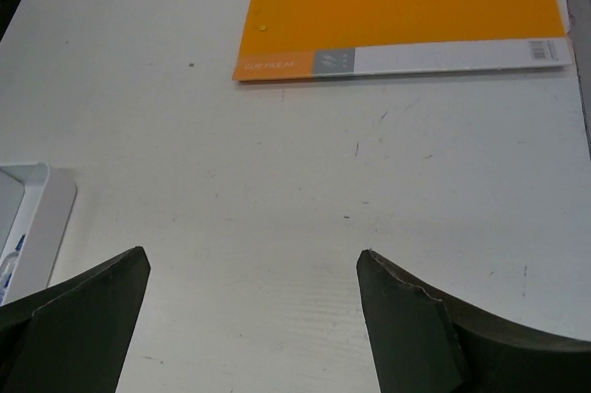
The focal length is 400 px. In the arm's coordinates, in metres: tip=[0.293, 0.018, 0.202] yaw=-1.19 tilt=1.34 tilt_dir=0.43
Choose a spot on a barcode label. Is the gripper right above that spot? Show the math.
Barcode label: pixel (543, 48)
Going straight down, the gripper lands at: (314, 336)
Gap right in the image: about 0.223 m
Gap up in the image: about 0.242 m
Image right, in the arm's axes = (cos(yaw), sin(yaw)) = (cos(-1.19), sin(-1.19)) = (0.372, -0.928)
Image up, in the arm's axes = (-sin(yaw), cos(yaw)) = (0.928, 0.372)
Move = gap right * image right + gap up * image up = 0.223 * (0.372, -0.928) + 0.242 * (0.928, 0.372) = (0.308, -0.117) m
Target = tip + move = (0.293, 0.018) + (0.308, -0.117) = (0.601, -0.099) m
Length of the move = sqrt(0.308^2 + (-0.117)^2) = 0.329 m
Lined up (within 0.02 m)? 0.329 >= 0.02, so no
